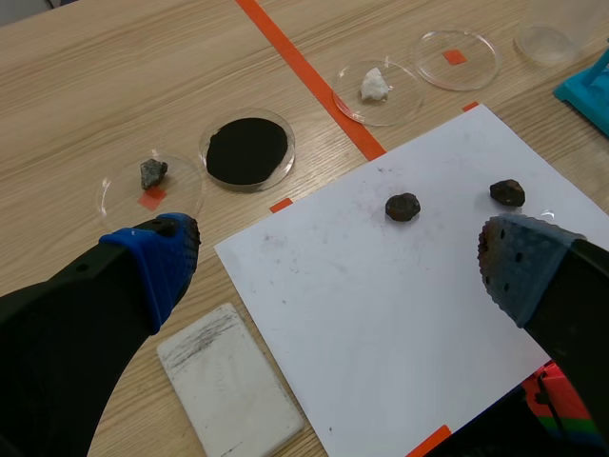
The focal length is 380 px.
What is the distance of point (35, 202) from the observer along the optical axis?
13.30 inches

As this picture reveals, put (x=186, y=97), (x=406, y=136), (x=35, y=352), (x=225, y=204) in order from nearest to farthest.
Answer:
(x=35, y=352) < (x=225, y=204) < (x=406, y=136) < (x=186, y=97)

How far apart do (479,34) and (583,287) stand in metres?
0.45

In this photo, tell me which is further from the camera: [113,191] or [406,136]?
[406,136]

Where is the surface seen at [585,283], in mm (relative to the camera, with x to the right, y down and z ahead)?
(57, 10, 76)

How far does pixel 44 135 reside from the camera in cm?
37.1

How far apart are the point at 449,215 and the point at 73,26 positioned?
48.2 cm

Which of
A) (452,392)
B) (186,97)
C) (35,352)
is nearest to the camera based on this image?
(35,352)

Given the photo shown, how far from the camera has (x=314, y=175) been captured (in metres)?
0.34

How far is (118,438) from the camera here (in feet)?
0.83

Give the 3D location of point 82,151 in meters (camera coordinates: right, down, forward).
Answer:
(-0.220, -0.081, 0.362)

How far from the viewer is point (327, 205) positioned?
1.088ft

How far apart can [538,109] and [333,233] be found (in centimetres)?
25.5

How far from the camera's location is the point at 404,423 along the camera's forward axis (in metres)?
0.26

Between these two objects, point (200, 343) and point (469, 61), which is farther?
point (469, 61)

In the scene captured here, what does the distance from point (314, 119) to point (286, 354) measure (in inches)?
8.98

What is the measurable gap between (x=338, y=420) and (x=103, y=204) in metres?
0.27

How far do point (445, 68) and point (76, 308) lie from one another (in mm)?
433

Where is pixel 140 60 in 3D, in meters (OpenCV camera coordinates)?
(-0.188, -0.197, 0.417)

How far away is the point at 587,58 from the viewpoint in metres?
0.41

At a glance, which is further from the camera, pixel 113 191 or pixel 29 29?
pixel 29 29

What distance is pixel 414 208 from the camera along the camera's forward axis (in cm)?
31.5

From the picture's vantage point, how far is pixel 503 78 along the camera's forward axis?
0.40 meters
